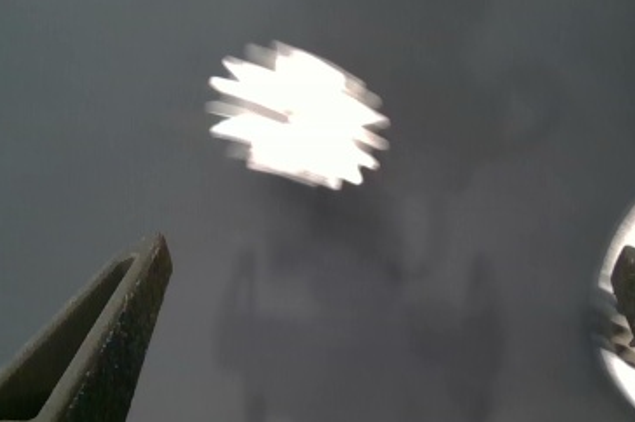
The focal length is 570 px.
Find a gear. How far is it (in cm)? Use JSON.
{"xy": [299, 115], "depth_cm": 23.5}
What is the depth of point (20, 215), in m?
0.264
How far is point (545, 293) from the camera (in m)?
0.270
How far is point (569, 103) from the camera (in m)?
0.260
